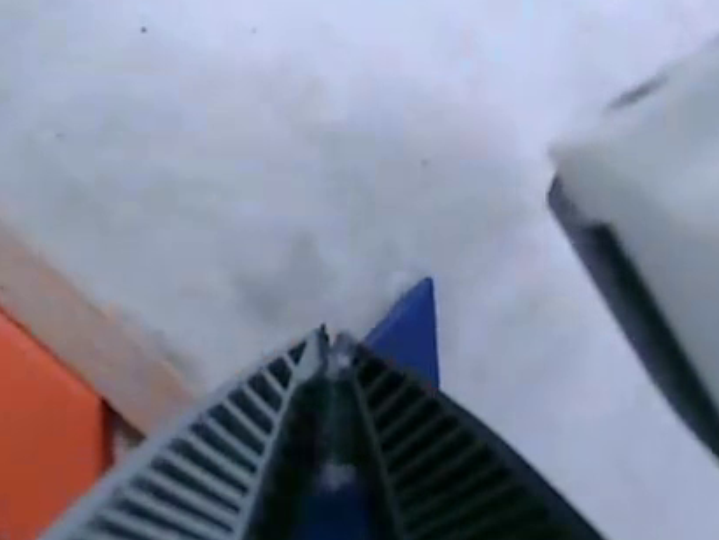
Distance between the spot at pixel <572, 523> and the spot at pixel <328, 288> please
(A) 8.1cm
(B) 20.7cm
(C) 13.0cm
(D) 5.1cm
D
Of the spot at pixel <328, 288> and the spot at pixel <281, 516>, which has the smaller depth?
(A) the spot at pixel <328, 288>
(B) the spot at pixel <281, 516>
B
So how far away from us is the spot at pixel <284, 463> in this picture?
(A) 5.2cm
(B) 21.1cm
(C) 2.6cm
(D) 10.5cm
D
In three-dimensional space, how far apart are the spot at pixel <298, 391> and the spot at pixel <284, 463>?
1.2cm
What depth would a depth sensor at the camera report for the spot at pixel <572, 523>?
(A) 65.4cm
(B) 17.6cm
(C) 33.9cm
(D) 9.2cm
D
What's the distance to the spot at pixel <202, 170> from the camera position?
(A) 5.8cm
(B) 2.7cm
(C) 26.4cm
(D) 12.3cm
D
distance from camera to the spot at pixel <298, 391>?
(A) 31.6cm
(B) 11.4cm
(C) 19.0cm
B
